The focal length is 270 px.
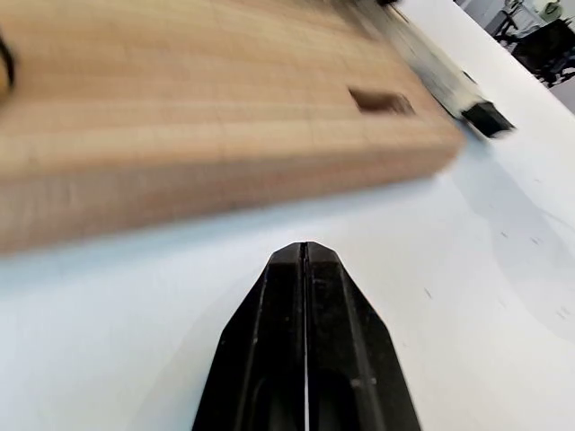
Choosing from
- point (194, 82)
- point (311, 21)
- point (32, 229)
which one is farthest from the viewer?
point (311, 21)

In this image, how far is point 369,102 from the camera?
0.152 meters

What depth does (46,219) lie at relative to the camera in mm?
80

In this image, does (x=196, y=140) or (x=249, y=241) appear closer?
(x=196, y=140)

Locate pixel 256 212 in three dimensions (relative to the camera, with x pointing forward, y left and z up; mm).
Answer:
(116, 17, 9)

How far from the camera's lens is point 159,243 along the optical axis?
3.98 inches

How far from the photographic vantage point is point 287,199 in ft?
0.403

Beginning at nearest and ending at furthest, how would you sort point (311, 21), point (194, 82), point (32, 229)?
point (32, 229), point (194, 82), point (311, 21)

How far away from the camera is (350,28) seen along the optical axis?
0.193 m

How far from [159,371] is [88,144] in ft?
0.229

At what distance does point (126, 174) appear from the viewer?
0.081 meters

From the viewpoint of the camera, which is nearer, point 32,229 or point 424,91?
point 32,229

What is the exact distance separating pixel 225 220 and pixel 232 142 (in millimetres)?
32

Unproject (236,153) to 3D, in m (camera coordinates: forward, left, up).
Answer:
(0.095, 0.021, 0.028)

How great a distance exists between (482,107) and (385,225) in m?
0.145

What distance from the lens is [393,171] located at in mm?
149

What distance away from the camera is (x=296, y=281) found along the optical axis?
70 millimetres

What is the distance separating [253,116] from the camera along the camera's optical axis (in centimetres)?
10.5

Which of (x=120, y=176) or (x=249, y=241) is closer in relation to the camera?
(x=120, y=176)

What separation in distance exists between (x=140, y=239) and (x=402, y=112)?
0.145 m

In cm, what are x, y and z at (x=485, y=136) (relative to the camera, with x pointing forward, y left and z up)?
(22.8, -15.8, 8.0)

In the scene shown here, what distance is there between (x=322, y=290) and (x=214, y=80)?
0.305 feet
